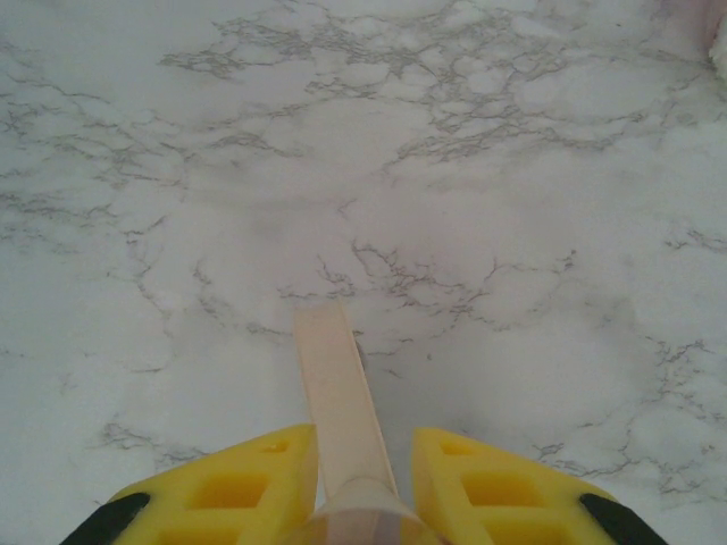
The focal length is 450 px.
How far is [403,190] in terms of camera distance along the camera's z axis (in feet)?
1.012

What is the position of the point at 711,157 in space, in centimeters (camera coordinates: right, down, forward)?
(25.5, -8.7, 32.4)

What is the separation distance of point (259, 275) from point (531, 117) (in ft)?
0.755

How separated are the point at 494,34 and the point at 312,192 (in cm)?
20.7

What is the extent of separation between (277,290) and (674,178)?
0.950 ft

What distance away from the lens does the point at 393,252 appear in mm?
292

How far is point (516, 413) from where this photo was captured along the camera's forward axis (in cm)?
25.8

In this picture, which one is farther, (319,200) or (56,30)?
(56,30)

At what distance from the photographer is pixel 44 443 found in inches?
9.70

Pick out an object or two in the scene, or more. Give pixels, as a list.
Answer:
- pale stick (335,386)

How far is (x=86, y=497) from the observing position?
0.779 ft

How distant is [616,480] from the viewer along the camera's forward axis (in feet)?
0.809

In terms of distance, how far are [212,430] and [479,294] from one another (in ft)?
0.586

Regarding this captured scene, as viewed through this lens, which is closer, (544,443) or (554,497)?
(554,497)

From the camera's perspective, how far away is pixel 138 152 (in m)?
0.314

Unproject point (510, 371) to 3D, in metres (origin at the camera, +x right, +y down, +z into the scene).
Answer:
(0.088, 0.057, 0.266)

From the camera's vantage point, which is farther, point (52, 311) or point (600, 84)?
point (600, 84)

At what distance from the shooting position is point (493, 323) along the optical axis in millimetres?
277
